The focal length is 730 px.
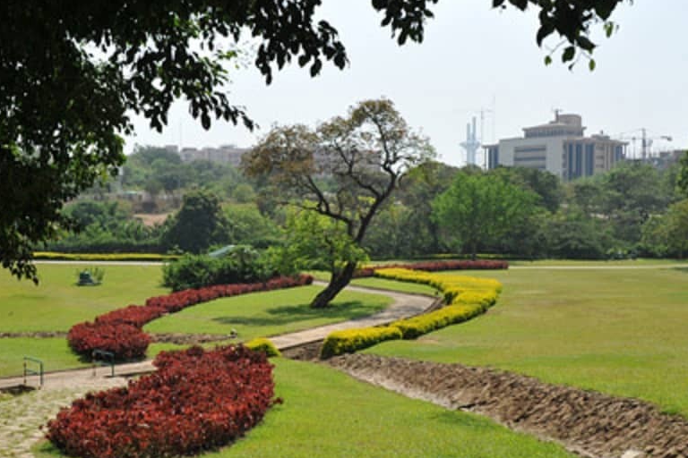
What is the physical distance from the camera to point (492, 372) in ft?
49.8

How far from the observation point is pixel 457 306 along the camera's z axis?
26.6m

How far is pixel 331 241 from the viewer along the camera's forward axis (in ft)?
104

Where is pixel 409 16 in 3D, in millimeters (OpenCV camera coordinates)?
(485, -1587, 5566)

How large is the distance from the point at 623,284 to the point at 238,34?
3499 centimetres

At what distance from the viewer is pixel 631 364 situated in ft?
48.7

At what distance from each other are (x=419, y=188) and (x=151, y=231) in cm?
2572

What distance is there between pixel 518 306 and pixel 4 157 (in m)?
24.6

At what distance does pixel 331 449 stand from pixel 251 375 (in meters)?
4.68

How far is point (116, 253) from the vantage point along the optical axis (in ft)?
198

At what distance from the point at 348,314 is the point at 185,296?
916 centimetres

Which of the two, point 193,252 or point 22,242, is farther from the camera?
point 193,252

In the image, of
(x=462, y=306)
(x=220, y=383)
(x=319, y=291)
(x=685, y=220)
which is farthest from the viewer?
(x=685, y=220)

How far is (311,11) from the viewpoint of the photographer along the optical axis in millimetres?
5325

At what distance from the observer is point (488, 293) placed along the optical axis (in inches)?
1177

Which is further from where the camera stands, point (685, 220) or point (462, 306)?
point (685, 220)

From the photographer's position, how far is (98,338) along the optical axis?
22526 millimetres

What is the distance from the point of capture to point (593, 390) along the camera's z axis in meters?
12.5

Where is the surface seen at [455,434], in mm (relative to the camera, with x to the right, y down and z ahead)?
(1627, 3020, 10756)

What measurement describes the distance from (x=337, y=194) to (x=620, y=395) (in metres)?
23.3

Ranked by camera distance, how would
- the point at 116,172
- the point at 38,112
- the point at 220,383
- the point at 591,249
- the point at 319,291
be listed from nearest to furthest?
the point at 38,112 < the point at 116,172 < the point at 220,383 < the point at 319,291 < the point at 591,249

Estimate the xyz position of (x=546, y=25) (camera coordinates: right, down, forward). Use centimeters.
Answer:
(110, -111, 413)

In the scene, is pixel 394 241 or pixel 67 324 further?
pixel 394 241
